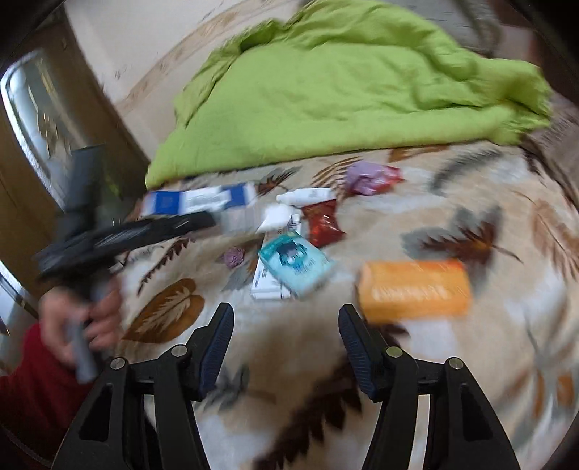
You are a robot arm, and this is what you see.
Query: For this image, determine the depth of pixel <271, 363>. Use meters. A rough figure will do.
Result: 0.19 m.
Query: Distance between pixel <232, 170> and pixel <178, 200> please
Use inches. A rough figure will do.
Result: 15 in.
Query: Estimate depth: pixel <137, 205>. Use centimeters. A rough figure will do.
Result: 73 cm.
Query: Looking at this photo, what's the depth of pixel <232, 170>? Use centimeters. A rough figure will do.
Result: 56 cm.
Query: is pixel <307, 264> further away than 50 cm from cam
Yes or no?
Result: No.
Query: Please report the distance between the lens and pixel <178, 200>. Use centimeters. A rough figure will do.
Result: 20 cm.
